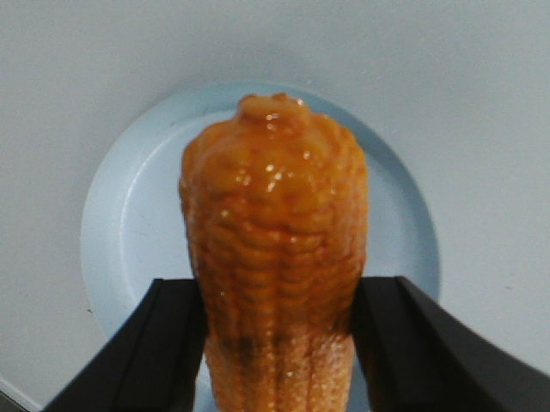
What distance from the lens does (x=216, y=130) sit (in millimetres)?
96

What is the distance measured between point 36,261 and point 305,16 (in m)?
0.209

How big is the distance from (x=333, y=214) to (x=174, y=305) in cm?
4.2

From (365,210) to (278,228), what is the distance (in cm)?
8.7

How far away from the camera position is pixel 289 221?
89 millimetres

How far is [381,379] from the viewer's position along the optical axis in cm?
8.8

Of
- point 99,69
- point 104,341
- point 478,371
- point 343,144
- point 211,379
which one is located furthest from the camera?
point 104,341

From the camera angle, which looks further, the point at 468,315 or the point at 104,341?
the point at 104,341

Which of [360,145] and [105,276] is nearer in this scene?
[360,145]

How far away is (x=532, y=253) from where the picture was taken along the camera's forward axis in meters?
0.205

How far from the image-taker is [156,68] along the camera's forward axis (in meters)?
0.228

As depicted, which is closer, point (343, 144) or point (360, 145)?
point (343, 144)

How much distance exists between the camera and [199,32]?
0.222 meters

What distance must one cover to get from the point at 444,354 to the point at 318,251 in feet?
0.103

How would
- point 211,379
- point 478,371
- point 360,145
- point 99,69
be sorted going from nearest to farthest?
point 478,371 < point 211,379 < point 360,145 < point 99,69

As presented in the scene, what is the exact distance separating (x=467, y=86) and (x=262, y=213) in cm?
15.8

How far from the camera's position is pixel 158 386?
75mm

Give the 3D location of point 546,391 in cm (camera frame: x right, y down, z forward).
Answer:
(4.4, 3.1, 6.8)

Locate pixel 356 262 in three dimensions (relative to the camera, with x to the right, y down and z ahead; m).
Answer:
(0.021, 0.017, 0.107)

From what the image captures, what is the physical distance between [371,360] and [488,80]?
0.160 m

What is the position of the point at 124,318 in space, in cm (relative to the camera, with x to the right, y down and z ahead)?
(-8.5, 7.1, 24.5)

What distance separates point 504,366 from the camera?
7.4cm

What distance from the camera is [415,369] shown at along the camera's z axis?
0.082 meters
